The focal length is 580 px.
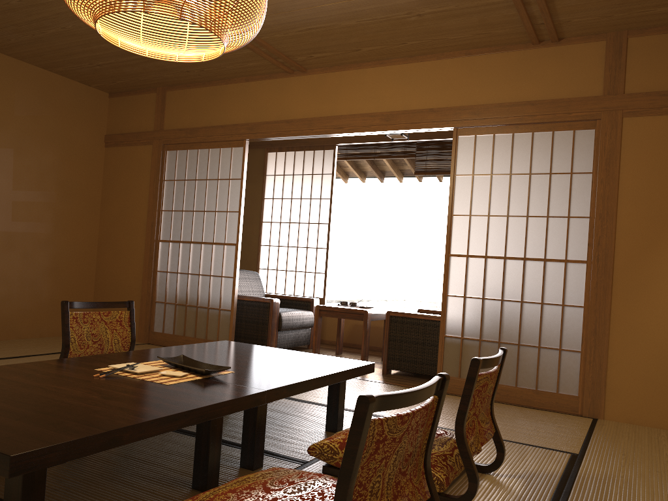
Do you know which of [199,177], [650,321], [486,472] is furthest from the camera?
[199,177]

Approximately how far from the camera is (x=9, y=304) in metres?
5.19

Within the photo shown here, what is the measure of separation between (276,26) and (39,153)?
2.75 meters

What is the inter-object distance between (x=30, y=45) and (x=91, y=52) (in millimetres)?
476

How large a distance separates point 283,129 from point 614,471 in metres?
3.55

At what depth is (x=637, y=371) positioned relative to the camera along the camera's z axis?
3.61m

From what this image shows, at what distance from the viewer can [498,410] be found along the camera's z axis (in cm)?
373

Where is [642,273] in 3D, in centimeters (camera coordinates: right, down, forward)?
(193, 7, 362)

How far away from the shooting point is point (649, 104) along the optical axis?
11.9 feet

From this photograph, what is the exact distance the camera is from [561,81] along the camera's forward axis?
3.90 meters

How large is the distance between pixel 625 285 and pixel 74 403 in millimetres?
3259

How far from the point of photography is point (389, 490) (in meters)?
1.46

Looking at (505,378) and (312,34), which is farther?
(505,378)

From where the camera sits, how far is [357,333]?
639cm

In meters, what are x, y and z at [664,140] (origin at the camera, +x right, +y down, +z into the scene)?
(2.06, -0.76, 3.60)

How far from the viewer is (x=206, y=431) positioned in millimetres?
2068

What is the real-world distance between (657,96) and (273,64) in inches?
113

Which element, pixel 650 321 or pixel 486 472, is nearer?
pixel 486 472

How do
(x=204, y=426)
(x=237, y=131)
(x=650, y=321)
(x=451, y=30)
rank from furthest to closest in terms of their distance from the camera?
(x=237, y=131), (x=451, y=30), (x=650, y=321), (x=204, y=426)

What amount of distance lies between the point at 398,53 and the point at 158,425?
3524 millimetres

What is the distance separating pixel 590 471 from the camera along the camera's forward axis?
261 cm

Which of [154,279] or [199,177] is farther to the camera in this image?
[199,177]

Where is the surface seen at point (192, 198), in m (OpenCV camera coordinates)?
(-2.23, -1.00, 9.08)
